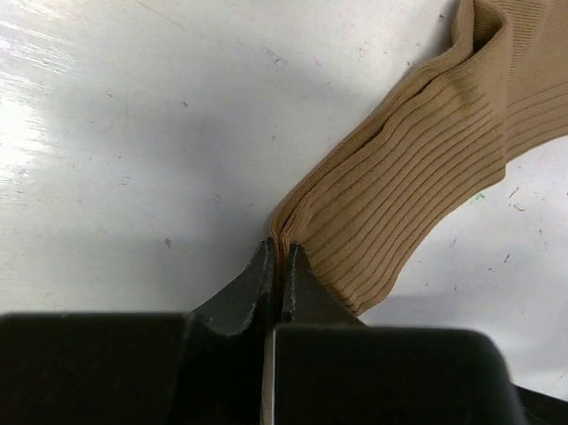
Prompt: remaining fingertip advance to the brown sock at 516,83? (Unit: inches)
Response: 3.4

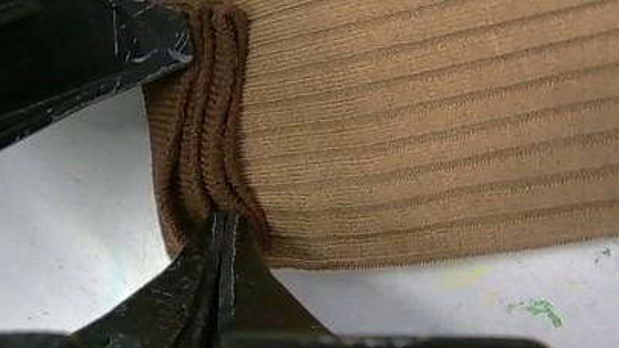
Prompt: remaining fingertip advance to the brown sock at 475,66? (Unit: inches)
Response: 0.5

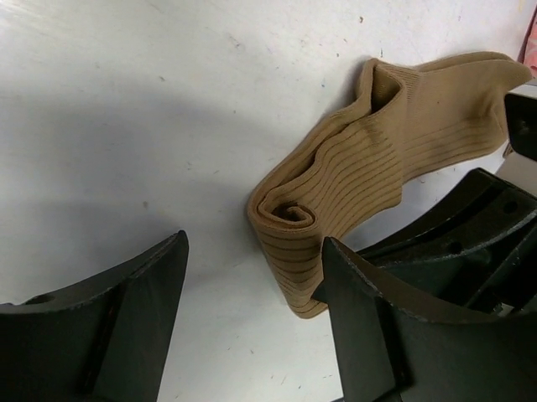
Prompt: remaining fingertip advance to the brown sock at 425,117? (Unit: inches)
Response: 4.3

